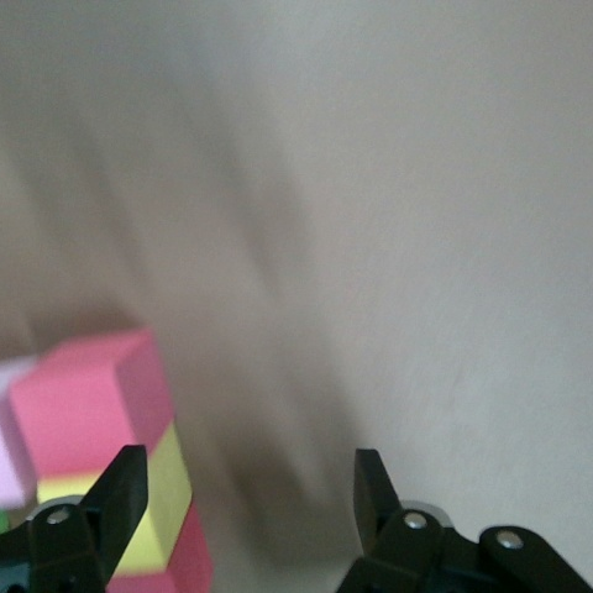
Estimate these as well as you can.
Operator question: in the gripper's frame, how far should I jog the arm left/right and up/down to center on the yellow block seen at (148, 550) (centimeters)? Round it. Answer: Left by 6 cm / down by 8 cm
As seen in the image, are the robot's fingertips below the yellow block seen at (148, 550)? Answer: No
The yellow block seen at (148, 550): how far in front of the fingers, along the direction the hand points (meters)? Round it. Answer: 0.09 m
